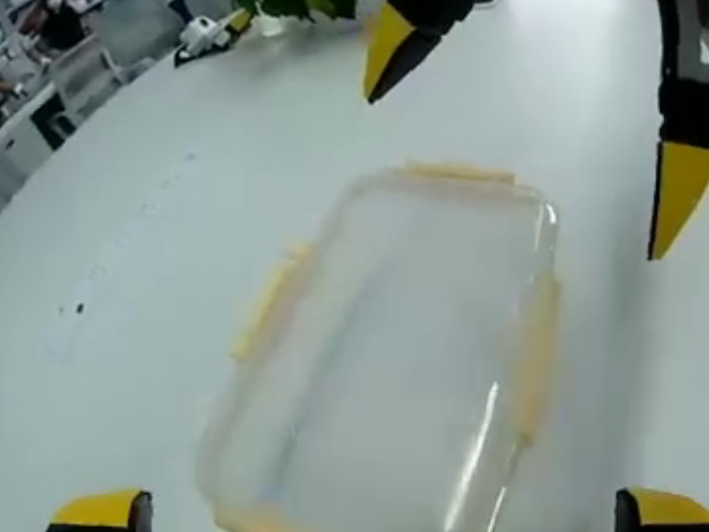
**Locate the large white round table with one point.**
(77,318)

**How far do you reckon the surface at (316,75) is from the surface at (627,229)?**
42.1 cm

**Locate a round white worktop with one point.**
(77,357)

